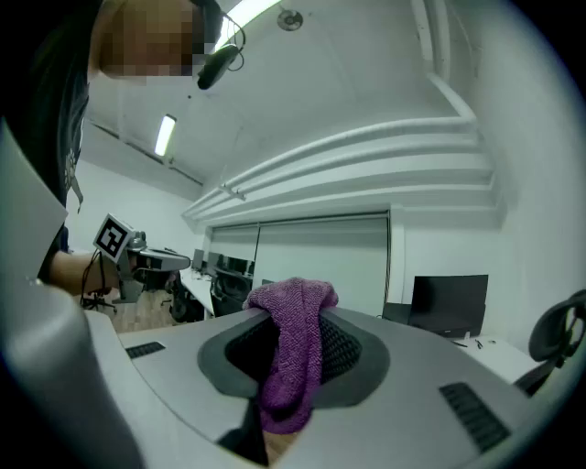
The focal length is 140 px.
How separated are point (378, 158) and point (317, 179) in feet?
2.116

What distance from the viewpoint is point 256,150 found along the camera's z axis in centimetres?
232.1

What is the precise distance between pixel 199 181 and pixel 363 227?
4447mm

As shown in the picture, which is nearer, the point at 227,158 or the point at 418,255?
the point at 418,255

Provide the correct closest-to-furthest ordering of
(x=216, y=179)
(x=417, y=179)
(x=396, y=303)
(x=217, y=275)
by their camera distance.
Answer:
1. (x=217, y=275)
2. (x=396, y=303)
3. (x=417, y=179)
4. (x=216, y=179)

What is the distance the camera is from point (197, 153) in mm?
2588

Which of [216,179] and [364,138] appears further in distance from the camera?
[216,179]

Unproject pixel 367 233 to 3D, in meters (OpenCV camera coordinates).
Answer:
(0.705, -0.010, 1.272)

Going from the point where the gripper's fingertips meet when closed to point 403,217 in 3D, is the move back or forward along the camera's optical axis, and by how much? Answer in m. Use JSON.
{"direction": "forward", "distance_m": 0.838}

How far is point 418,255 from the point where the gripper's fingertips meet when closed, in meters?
1.197

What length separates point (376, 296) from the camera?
1.095 m

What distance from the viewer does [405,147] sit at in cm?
69.4

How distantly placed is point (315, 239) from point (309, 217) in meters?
0.280

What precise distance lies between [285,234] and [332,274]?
0.822 m

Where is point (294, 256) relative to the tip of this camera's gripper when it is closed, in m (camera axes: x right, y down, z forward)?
(-0.012, 0.217, 1.580)

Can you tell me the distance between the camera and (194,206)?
2.413 meters

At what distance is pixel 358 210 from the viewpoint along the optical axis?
1.281 meters

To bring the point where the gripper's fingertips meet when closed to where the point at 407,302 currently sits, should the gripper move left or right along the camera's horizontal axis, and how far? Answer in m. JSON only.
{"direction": "right", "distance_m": 0.842}

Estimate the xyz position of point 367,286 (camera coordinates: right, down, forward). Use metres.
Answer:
(0.667, 0.485, 1.160)

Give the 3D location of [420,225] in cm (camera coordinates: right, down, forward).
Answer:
(98.2, -6.6, 87.1)

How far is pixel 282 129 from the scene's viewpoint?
197.2cm

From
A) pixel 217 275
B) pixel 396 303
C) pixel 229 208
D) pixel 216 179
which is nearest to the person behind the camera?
pixel 217 275

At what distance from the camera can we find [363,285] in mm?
1181

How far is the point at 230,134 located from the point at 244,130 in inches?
13.05

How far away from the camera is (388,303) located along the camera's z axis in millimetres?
817

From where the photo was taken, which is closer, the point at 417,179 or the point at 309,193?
the point at 417,179

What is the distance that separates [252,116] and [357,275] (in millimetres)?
2685
